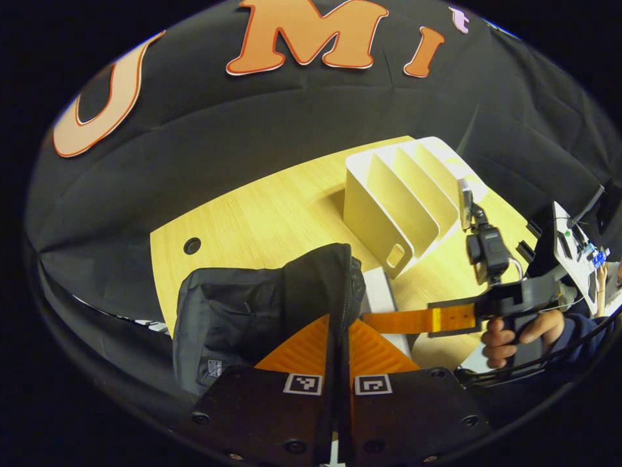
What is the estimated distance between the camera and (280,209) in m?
0.588

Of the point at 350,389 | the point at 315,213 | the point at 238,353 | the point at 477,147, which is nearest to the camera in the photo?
the point at 350,389

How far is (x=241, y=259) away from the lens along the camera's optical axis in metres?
0.495

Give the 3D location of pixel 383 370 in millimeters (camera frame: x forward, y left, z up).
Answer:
(72, -31, -72)

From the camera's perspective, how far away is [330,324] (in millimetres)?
122

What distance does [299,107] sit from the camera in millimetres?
461

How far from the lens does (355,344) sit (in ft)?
0.325

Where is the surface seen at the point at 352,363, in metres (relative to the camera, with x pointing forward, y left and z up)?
(0.082, -0.018, -0.073)

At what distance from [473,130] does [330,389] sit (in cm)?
107.6

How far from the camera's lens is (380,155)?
0.438 meters

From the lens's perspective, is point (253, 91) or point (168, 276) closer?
point (253, 91)

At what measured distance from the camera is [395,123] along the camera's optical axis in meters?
0.682

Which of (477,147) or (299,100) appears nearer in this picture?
(299,100)

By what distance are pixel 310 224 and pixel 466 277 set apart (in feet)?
1.520

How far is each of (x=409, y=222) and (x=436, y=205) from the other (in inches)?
3.48

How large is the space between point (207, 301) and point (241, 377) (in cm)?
35.3

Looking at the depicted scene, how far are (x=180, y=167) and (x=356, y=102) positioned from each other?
0.553 metres

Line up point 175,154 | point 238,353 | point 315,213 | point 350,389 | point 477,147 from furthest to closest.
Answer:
point 477,147, point 315,213, point 175,154, point 238,353, point 350,389

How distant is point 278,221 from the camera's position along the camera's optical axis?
561 mm

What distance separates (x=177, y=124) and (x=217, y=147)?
0.139m

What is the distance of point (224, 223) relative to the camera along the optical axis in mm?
566

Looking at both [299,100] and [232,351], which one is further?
[299,100]

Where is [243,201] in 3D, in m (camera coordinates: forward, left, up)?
(0.612, 0.211, 0.112)
